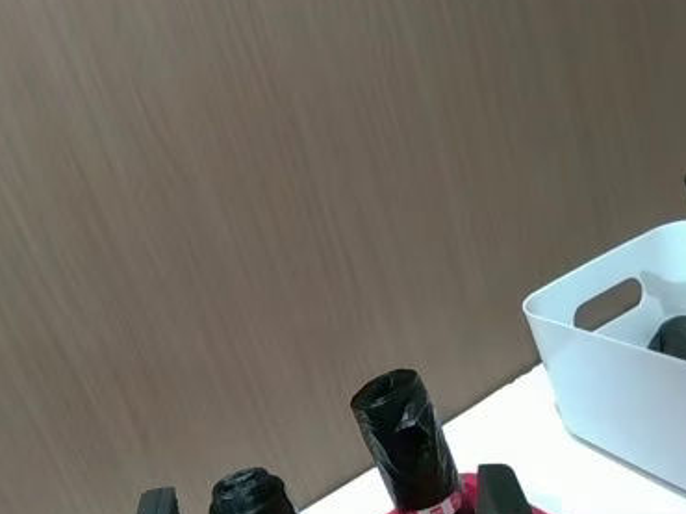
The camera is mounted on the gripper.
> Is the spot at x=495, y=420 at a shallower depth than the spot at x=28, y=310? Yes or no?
no
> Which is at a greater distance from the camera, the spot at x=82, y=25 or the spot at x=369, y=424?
the spot at x=82, y=25
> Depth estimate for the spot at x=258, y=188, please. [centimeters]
55.0cm
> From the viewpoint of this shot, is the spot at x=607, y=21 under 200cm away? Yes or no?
yes
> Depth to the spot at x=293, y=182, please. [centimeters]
56.4cm
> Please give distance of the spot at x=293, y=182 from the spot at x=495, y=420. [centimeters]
27.6cm
